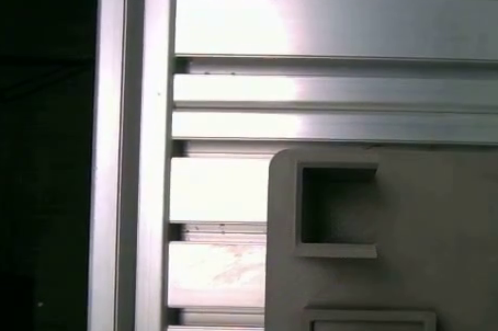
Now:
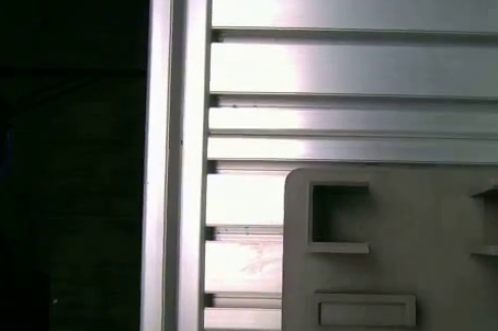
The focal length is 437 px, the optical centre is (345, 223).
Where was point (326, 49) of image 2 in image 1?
[320, 1]
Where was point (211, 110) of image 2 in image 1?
[176, 77]
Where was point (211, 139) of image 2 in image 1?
[176, 114]
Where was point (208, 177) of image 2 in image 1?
[173, 160]
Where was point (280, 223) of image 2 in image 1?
[263, 218]
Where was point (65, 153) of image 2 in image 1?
[50, 149]
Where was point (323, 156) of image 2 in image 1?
[313, 134]
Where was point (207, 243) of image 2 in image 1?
[172, 244]
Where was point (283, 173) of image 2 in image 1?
[266, 156]
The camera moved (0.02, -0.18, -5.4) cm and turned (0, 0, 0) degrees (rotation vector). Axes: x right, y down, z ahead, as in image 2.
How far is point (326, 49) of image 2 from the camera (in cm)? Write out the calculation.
In image 1: (320, 1)
Lens distortion: small
Without the rotation = (320, 1) rotated by (0, 0, 0) degrees = (320, 1)
Parallax in y = 1 - 49 = -48 px
Pixels from centre = 1 - 223 = -222 px
Depth = (focal length * move down - pixels from centre * move ahead) / parallax = (437 * (-0.18) - (-222) * (-5.4)) / (-48) = (-78.66 - 1198.8) / (-48) = -1277.46 / (-48) = 26.6 cm
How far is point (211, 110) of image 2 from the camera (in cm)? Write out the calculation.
In image 1: (176, 77)
Lens distortion: small
Without the rotation = (176, 77) rotated by (0, 0, 0) degrees = (176, 77)
Parallax in x = 176 - 211 = -35 px
Pixels from centre = 176 - 345 = -169 px
Depth = (focal length * move right - pixels from centre * move ahead) / parallax = (437 * 0.02 - (-169) * (-5.4)) / (-35) = (8.74 - 912.6) / (-35) = -903.86 / (-35) = 25.8 cm
